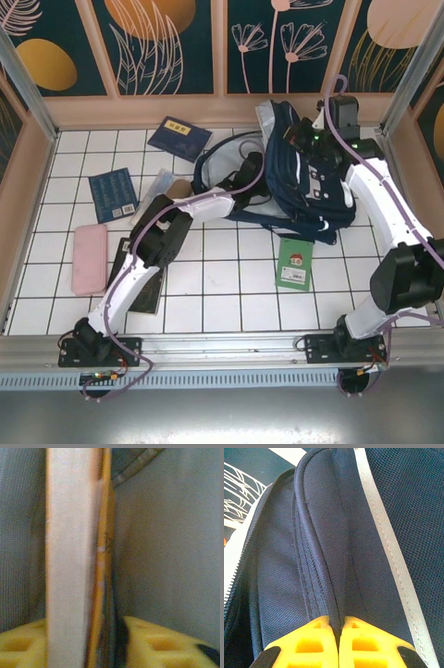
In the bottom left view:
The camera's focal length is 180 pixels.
Question: Sideways and up-down adjustment to point the claw at the yellow-orange book located at (74, 539)? [mm] No need to be exact. Answer in JSON. Count right and down as positive.
Answer: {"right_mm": -6, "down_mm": -51}

